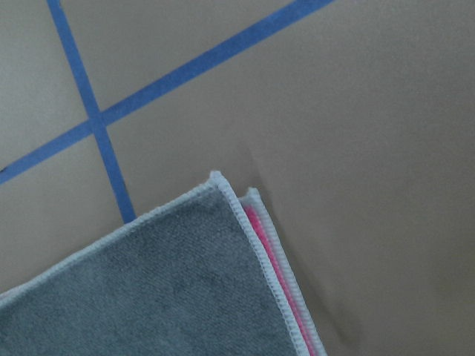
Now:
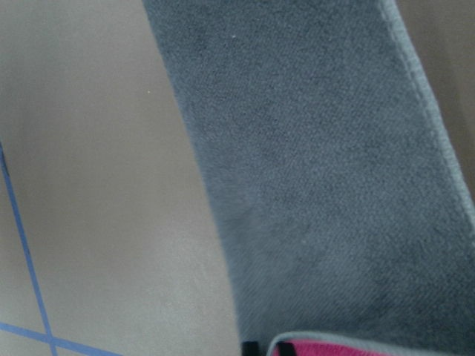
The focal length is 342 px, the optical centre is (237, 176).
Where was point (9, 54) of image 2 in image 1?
out of view
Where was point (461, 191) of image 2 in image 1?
out of view
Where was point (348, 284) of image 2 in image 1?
out of view
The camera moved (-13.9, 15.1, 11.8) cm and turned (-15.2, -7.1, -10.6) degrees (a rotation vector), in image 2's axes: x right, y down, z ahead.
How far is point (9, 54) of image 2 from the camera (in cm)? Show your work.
In image 1: out of view, so can't triangulate
Depth by eye ≈ 29.1 cm
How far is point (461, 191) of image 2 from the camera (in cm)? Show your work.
In image 1: out of view, so can't triangulate
Depth by eye ≈ 14.5 cm
